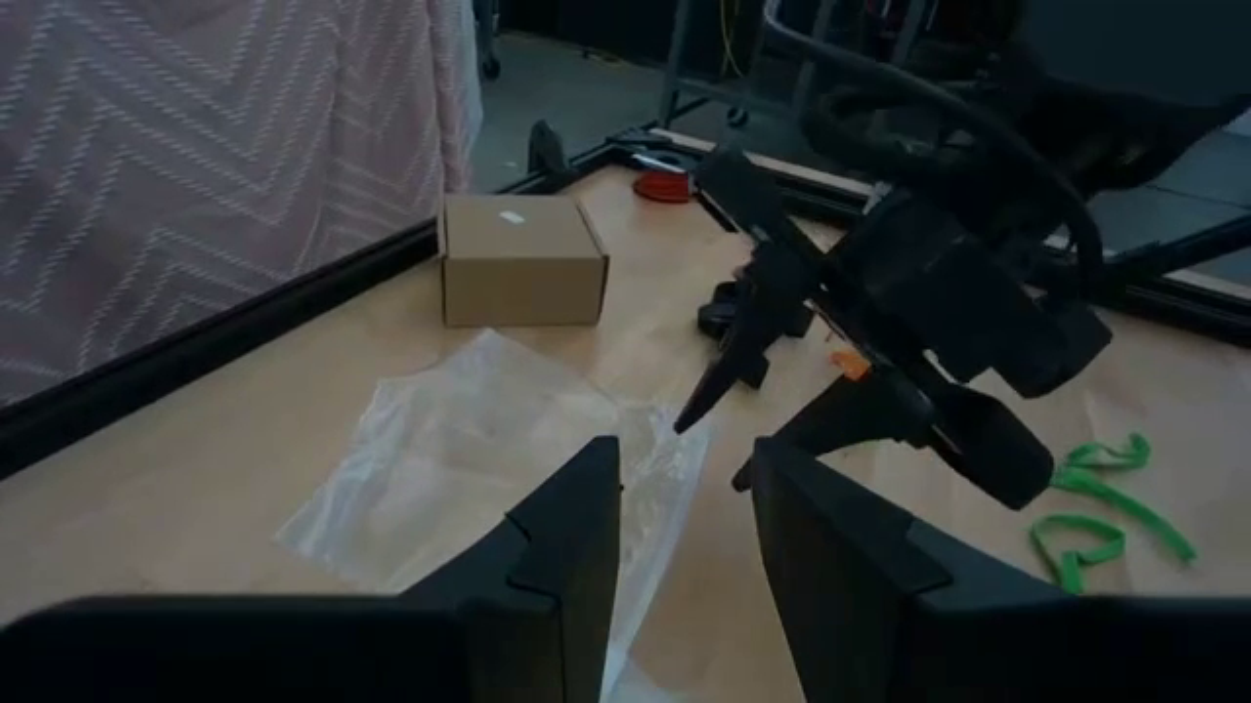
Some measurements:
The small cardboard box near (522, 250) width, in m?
0.102m.

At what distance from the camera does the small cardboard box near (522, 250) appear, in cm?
39.8cm.

